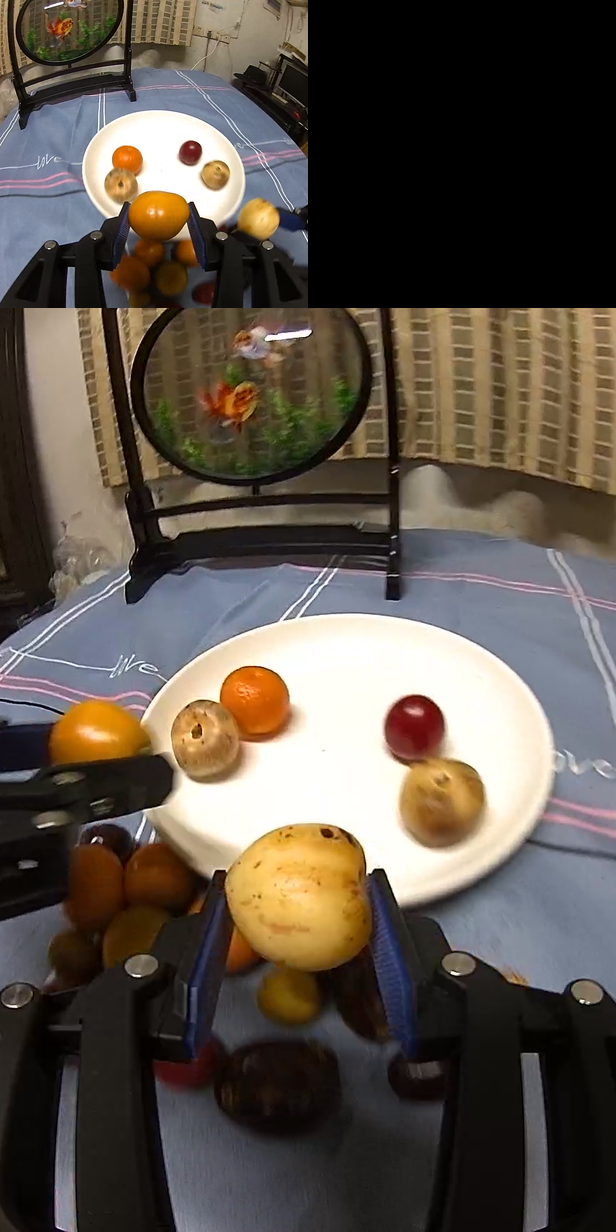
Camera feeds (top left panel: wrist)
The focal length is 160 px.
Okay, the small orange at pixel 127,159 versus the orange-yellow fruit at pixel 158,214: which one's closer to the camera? The orange-yellow fruit.
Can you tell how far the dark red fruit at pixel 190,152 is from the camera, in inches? 9.7 in.
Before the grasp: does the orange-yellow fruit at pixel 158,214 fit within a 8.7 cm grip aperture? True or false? True.
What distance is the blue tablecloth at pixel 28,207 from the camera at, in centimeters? 18.4 cm.
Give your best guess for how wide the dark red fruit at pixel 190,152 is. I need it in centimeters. 3.6 cm.
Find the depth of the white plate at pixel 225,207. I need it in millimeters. 202 mm.
